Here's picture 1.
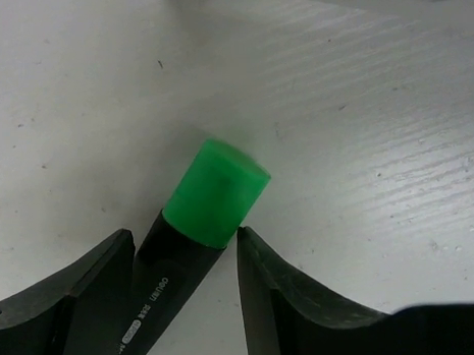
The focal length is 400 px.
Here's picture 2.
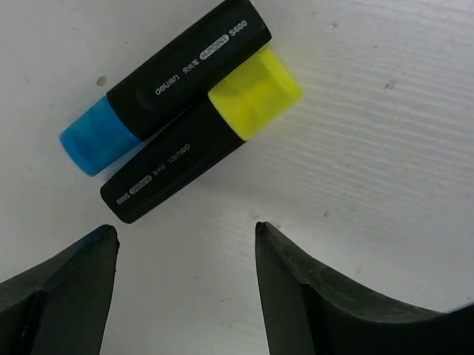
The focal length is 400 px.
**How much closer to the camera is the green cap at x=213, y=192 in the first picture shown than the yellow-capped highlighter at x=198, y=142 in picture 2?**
4.4 centimeters.

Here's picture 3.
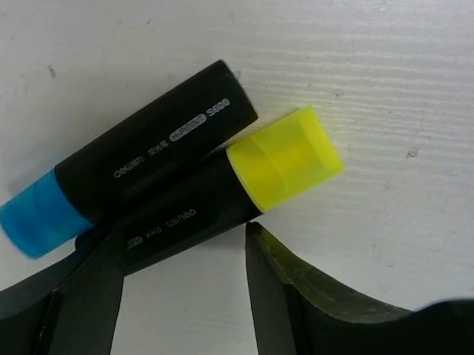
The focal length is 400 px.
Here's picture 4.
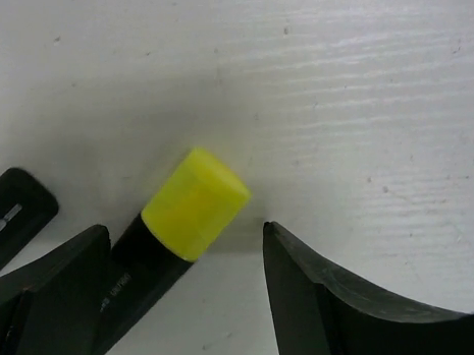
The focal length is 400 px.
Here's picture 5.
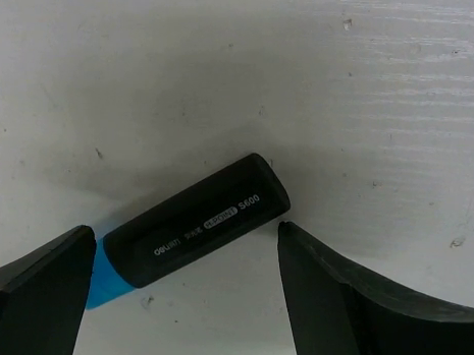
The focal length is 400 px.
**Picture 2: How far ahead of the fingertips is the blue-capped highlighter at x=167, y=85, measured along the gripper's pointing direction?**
About 5.8 centimeters.

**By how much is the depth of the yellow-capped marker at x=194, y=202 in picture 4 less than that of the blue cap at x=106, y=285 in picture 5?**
3.0 centimeters.

